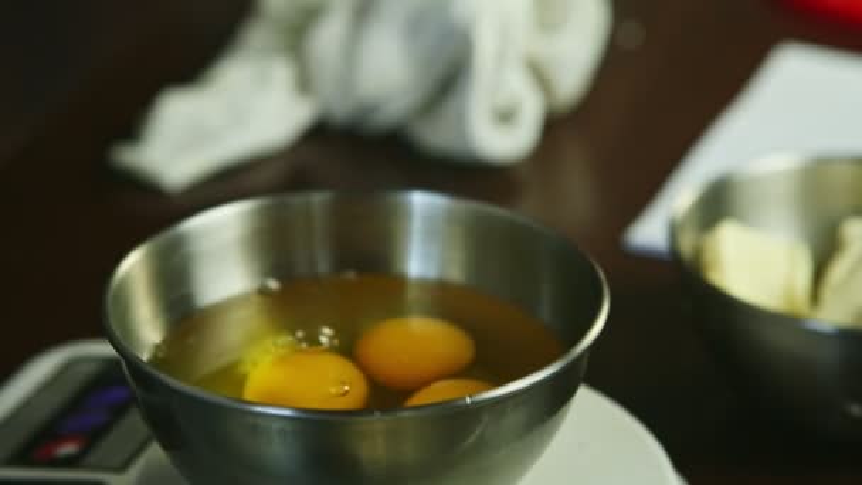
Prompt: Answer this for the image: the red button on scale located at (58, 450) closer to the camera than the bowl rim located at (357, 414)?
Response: no

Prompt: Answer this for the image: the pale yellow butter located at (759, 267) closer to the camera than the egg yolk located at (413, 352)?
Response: no

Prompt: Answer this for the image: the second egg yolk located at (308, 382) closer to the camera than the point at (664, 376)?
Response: yes

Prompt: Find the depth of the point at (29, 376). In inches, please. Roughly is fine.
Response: around 30 inches

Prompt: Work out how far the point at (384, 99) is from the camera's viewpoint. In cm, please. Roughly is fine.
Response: around 100 centimeters

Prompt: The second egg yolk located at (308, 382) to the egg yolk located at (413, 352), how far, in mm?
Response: around 42 millimeters

